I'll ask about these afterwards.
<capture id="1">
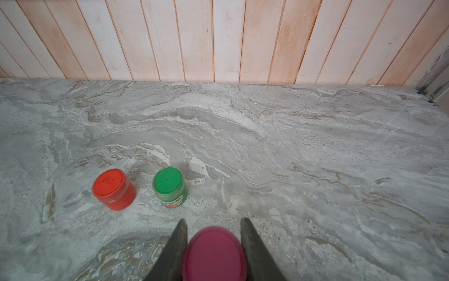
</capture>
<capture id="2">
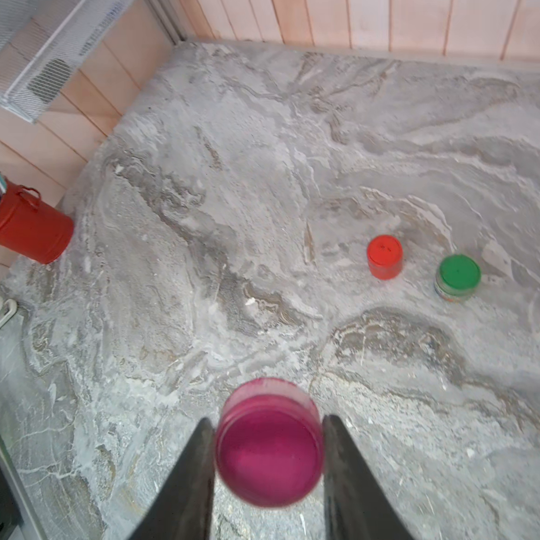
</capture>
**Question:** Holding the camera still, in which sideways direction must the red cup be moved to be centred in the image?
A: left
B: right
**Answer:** A

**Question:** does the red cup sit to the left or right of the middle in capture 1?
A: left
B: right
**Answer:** A

